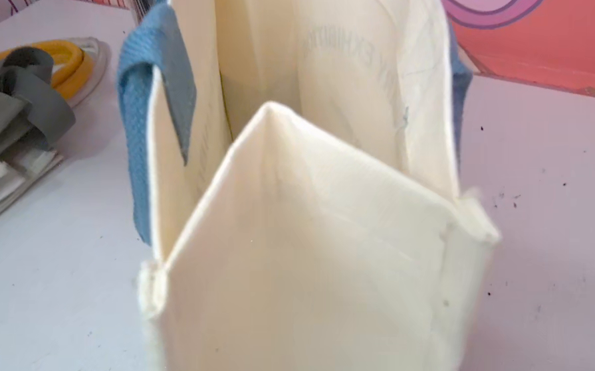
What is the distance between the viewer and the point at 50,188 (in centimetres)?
46.0

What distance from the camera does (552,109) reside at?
49.0cm

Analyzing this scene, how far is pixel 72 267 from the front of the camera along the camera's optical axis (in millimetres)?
391

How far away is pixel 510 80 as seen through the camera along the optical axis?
546mm

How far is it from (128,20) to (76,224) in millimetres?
406

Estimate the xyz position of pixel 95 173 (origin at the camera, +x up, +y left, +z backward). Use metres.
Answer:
(0.011, 0.215, -0.472)

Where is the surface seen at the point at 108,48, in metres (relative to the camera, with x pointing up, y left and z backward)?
(0.185, 0.275, -0.654)

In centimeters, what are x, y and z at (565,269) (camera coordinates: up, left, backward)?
(-6.2, -21.2, -35.4)

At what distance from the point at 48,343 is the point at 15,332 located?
0.034 meters

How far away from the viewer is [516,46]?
54.1 cm

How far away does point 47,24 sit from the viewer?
726 mm

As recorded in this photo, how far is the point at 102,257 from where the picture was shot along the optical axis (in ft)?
1.300

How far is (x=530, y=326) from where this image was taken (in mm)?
322

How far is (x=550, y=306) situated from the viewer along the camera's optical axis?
1.093 ft

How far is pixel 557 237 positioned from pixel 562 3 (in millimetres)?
265
